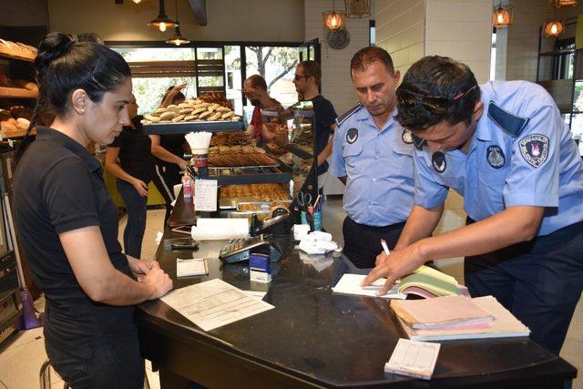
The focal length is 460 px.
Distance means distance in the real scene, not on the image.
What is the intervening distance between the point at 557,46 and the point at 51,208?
38.2ft

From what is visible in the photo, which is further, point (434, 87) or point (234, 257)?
point (234, 257)

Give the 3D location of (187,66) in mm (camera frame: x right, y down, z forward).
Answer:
(-1998, -2443, 8867)

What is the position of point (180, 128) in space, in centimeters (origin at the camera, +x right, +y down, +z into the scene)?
(-69, -41, 289)

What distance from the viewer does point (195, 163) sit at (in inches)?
118

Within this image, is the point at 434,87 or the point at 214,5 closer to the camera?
the point at 434,87

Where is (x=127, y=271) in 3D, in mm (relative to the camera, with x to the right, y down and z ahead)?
(-533, 252, 1509)

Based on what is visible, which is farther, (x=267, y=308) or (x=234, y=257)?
(x=234, y=257)

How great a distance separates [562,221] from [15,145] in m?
4.25

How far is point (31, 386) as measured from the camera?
2.73 metres

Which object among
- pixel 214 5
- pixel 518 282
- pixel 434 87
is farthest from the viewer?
pixel 214 5

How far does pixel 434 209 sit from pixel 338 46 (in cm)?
712

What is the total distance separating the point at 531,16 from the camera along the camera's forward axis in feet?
33.1

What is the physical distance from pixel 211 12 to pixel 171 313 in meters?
8.39

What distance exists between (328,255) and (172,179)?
3.71m

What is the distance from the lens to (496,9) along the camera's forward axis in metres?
8.28

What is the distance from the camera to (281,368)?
1.13 meters

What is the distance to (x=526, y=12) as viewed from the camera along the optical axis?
1005cm

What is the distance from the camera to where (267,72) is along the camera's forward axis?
363 inches

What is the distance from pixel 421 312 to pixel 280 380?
45 centimetres

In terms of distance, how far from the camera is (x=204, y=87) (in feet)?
29.5

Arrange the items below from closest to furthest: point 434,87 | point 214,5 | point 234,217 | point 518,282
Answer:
point 434,87 < point 518,282 < point 234,217 < point 214,5

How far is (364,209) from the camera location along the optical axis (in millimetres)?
2553
